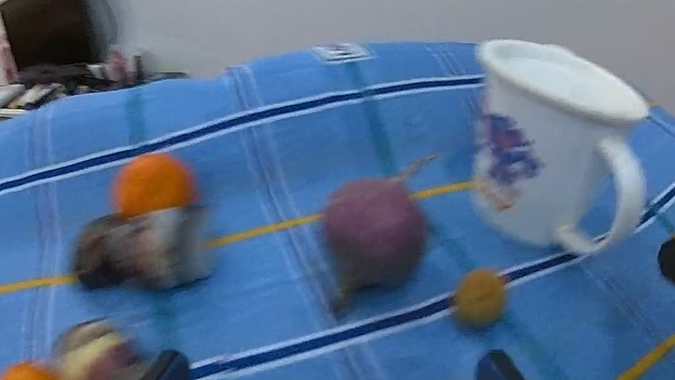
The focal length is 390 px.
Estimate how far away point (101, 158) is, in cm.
22.1
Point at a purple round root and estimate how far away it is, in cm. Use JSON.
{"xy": [376, 233], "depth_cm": 16.2}
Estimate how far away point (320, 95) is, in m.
0.246
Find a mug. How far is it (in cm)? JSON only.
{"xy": [550, 149], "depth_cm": 16.4}
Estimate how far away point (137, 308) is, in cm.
18.1
